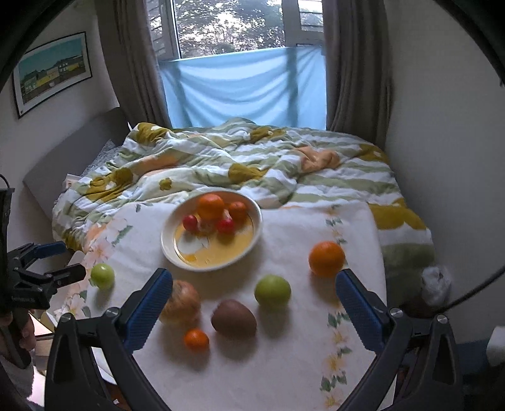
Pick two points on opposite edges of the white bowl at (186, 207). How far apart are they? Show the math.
Real size ≈ 19.7 cm
Edge pixels: (161, 247), (261, 213)
Size in the image = √((261 − 161)² + (247 − 213)²) = 106 px
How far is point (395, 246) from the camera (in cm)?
42.4
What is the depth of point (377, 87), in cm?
87.7
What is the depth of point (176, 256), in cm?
33.2
